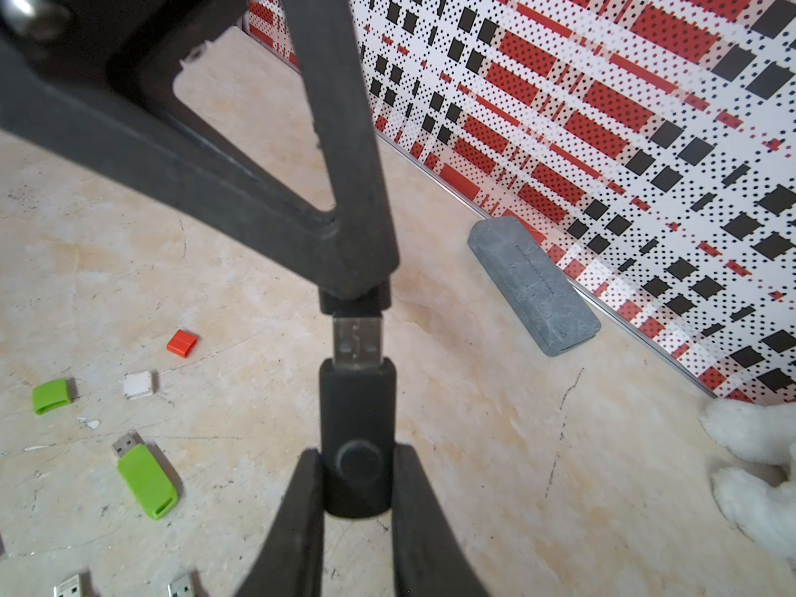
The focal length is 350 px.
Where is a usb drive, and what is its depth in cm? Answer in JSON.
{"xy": [155, 492], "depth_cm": 22.2}
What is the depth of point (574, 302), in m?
0.380
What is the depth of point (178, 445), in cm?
24.8
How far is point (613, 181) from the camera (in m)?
0.421
